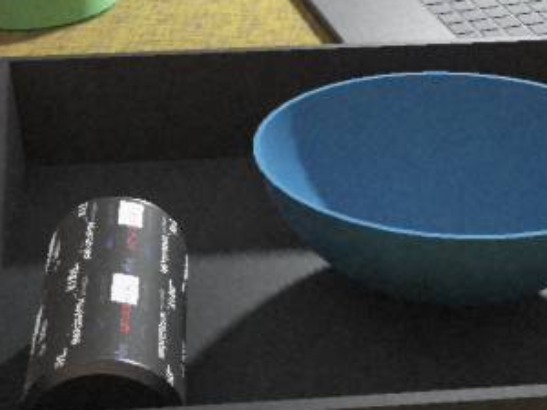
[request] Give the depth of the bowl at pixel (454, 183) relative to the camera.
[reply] 23.4 inches
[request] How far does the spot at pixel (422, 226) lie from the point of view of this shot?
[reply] 22.5 inches
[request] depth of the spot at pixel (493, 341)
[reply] 20.4 inches
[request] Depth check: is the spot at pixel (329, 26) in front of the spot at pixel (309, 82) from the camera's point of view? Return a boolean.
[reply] false
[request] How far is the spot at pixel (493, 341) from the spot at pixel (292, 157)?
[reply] 5.5 inches
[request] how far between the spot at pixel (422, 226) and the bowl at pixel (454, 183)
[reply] 1.6 inches
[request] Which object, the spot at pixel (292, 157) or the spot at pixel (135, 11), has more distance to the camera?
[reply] the spot at pixel (135, 11)
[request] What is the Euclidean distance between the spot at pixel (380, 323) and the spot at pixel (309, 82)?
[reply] 6.8 inches
